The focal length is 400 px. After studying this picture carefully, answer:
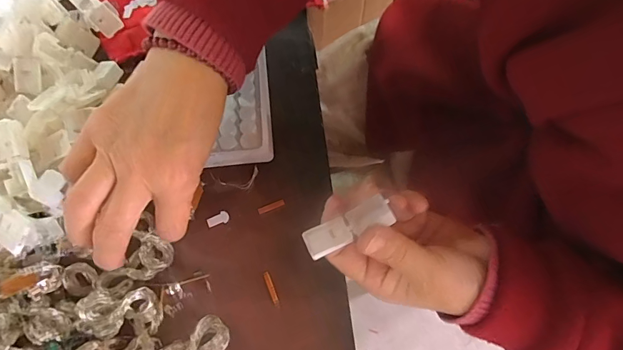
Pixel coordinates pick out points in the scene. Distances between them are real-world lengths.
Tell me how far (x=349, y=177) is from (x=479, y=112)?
6.34 inches

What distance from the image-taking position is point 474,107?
0.383 metres

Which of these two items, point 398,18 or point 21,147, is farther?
point 398,18

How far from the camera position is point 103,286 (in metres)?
0.296

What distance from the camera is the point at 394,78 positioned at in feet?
1.352

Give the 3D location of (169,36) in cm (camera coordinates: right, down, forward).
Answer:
(-8.6, -8.4, 24.2)

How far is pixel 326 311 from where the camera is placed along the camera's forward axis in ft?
0.996

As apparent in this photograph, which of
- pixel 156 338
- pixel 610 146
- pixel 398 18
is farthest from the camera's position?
pixel 398 18

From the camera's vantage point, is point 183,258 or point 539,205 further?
point 539,205

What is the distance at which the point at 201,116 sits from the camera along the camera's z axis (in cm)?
25.1

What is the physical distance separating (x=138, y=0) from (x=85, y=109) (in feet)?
0.408

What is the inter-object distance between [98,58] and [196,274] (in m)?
0.217

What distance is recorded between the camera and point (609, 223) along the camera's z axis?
0.798ft

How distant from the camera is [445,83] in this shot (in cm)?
38.9

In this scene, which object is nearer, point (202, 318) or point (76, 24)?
point (202, 318)

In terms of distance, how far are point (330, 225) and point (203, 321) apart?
0.419 feet

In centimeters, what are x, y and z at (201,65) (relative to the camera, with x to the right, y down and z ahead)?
(-6.8, -6.8, 25.0)

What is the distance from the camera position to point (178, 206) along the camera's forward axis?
0.257m

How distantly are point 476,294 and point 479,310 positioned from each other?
10mm

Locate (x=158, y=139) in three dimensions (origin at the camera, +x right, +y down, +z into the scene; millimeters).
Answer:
(-91, -21, 239)

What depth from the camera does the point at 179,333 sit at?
29.4 cm

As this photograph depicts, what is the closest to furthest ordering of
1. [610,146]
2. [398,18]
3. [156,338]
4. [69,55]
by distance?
[610,146] → [156,338] → [69,55] → [398,18]

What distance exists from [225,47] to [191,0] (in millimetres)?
33
